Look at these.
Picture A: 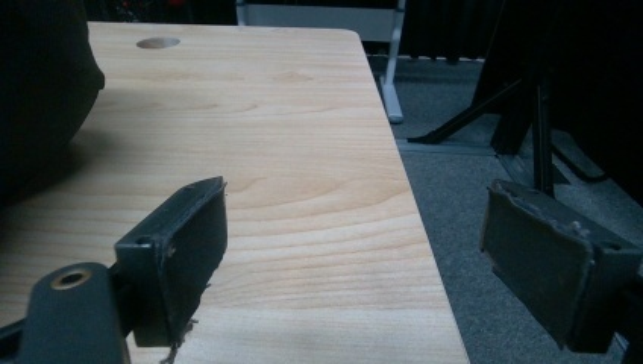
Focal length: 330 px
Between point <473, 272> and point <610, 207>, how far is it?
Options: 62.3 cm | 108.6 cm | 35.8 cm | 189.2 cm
62.3 cm
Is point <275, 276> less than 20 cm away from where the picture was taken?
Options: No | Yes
Yes
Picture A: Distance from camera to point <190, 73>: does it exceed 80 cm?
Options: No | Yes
No
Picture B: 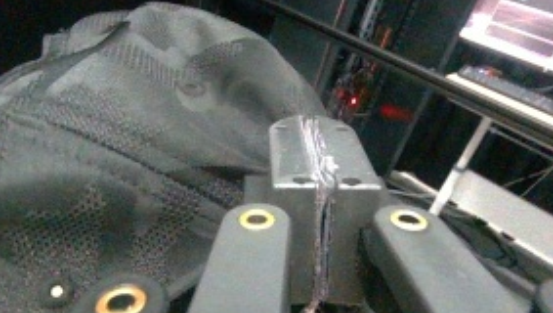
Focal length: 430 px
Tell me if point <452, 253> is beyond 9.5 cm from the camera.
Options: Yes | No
No
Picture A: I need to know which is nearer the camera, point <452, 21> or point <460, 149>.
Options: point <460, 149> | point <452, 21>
point <460, 149>
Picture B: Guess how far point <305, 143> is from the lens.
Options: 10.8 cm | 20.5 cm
10.8 cm
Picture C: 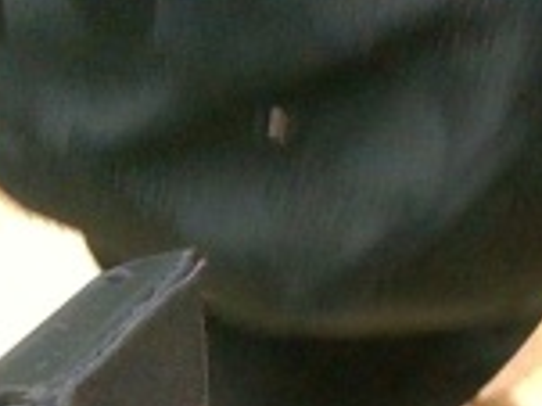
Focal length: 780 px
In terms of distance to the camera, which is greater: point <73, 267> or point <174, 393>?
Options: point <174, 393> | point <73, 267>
point <73, 267>
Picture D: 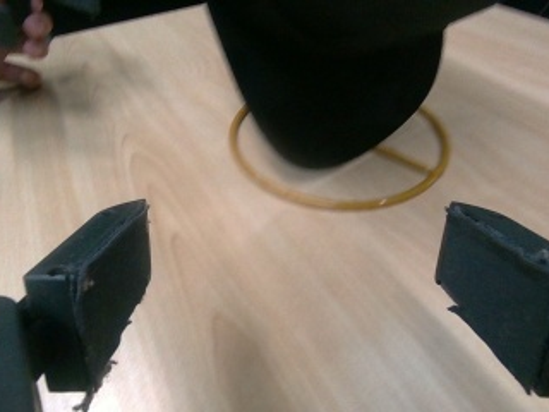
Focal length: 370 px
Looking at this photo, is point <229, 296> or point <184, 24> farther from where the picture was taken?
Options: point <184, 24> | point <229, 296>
point <184, 24>
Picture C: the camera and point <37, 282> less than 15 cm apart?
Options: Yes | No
No
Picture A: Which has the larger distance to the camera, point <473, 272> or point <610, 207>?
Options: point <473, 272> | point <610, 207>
point <610, 207>
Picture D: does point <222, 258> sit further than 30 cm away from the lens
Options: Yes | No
No
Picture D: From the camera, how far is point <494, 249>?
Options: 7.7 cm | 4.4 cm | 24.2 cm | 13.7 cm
7.7 cm
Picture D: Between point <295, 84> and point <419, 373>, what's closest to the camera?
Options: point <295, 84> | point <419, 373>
point <419, 373>
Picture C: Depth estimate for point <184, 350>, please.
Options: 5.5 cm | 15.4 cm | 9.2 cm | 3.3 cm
9.2 cm
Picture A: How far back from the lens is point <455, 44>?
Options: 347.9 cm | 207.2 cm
207.2 cm
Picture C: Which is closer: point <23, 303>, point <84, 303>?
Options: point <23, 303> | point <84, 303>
point <84, 303>
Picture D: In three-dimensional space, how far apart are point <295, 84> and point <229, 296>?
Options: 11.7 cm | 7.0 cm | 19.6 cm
11.7 cm
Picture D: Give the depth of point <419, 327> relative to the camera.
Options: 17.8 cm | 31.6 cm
17.8 cm
